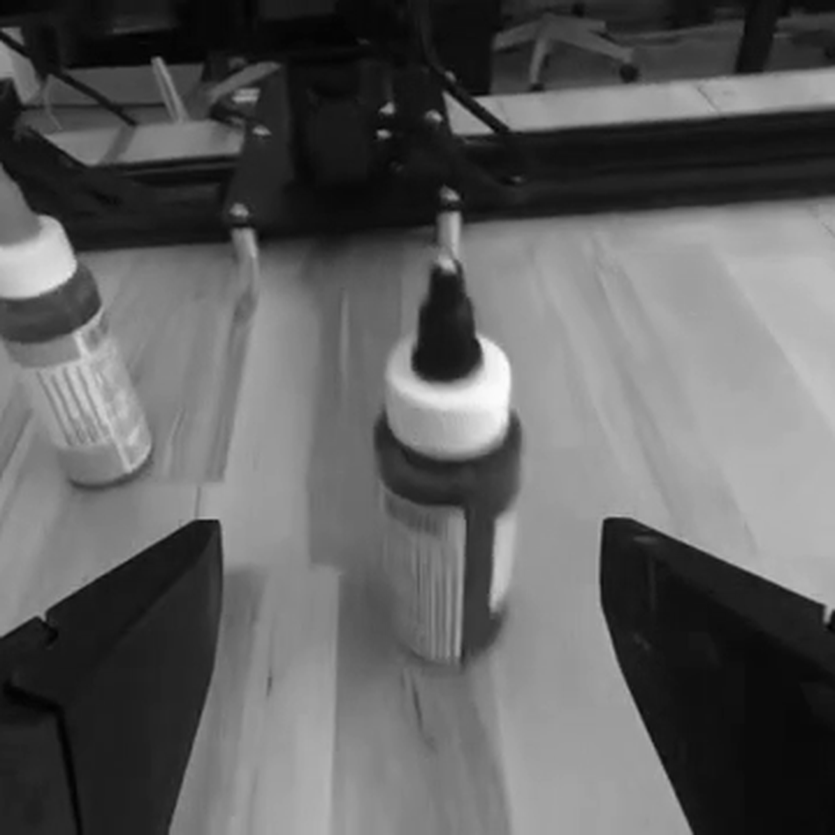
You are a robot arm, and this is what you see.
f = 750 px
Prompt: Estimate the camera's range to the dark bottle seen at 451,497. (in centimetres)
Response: I'd say 16.6 centimetres.

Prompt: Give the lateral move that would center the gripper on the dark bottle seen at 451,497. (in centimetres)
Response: Close to 1.1 centimetres right.

